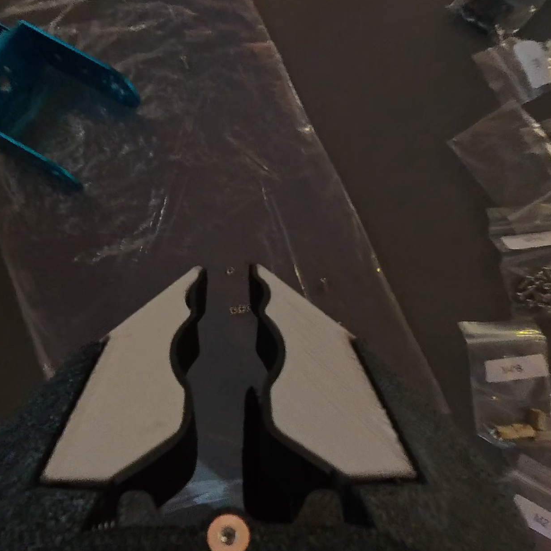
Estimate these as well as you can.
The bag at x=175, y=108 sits twenty centimetres from the camera.
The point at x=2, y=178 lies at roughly eighteen centimetres from the camera.
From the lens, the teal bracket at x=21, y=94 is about nineteen centimetres away.
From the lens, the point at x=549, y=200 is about twenty-one centimetres away.
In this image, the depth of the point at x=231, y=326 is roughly eighteen centimetres.
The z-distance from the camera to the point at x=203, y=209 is nineteen centimetres.
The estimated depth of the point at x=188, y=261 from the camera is eighteen centimetres.
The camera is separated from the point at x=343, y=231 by twenty centimetres.
